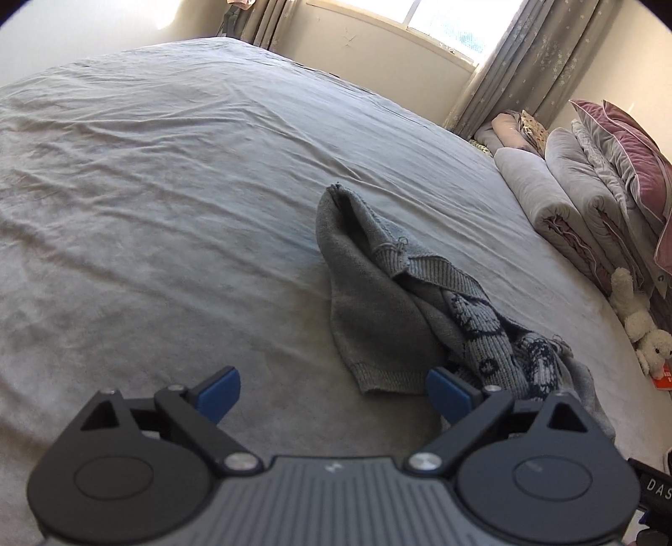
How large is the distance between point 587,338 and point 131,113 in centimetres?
84.6

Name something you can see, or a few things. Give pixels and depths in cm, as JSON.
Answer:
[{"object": "crumpled grey sweater", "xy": [378, 311], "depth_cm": 21.9}]

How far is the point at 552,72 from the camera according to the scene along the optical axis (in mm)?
1485

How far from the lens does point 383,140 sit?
0.646 meters

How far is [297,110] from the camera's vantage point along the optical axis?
0.571 meters

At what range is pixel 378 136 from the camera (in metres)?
0.651

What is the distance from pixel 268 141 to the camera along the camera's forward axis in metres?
0.408

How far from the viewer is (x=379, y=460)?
2.45 inches

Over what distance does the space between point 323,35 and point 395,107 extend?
1.380 m

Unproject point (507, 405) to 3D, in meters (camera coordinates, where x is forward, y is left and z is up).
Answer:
(0.083, -0.054, -0.034)

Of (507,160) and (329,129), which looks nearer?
(329,129)

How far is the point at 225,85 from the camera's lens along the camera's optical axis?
1.847 ft

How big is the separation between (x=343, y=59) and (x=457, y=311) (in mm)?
2476

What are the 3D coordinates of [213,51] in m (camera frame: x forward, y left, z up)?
(0.863, 0.461, 0.941)

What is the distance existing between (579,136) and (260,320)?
51.34 inches

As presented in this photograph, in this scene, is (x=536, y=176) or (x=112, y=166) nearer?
(x=112, y=166)

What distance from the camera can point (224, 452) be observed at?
0.064m

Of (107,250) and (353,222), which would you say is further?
(353,222)
